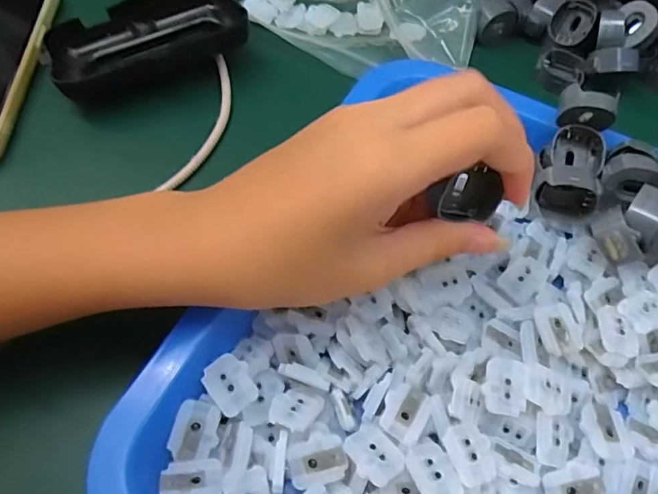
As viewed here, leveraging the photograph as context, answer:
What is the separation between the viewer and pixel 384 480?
0.615ft

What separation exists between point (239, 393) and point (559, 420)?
12.5cm

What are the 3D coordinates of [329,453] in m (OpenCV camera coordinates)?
(0.000, 0.075, 0.193)

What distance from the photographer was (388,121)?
6.74 inches

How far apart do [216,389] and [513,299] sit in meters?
0.13

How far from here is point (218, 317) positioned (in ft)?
0.68

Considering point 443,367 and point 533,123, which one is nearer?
point 443,367

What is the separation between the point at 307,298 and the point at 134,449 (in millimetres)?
79

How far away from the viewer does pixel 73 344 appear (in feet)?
0.82

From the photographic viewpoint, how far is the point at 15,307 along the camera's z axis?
0.583ft

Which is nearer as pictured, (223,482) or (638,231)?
(223,482)

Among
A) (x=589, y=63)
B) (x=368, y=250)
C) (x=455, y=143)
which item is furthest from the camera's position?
(x=589, y=63)

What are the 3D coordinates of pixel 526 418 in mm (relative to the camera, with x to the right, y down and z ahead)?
(77, 67, 206)

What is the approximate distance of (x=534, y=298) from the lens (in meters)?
0.23

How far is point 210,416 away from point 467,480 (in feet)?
0.32

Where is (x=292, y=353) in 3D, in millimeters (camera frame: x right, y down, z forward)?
(-15, 44, 216)

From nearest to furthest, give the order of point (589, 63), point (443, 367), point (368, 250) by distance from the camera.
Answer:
point (368, 250) < point (443, 367) < point (589, 63)

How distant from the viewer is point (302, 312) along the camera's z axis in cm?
21.7

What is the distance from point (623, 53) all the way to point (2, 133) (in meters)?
0.35

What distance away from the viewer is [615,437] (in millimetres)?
205

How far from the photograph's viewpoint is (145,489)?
182mm

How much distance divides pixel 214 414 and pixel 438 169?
0.12 m

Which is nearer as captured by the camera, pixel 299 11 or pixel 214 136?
pixel 214 136
